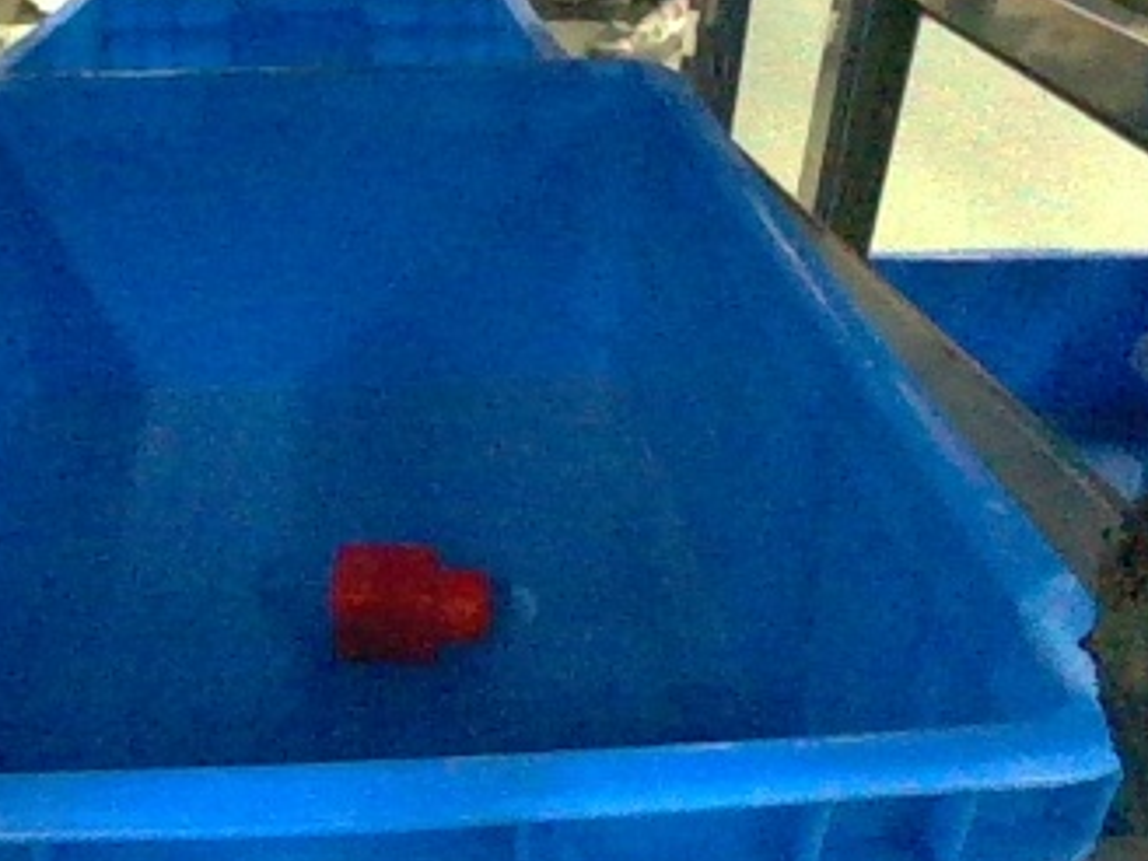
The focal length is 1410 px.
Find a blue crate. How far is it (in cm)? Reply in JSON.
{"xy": [365, 26], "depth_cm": 105.4}
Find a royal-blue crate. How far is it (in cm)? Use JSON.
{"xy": [761, 778], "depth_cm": 24.1}
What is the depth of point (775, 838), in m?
0.252
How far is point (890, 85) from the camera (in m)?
1.007
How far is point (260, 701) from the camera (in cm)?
50.2
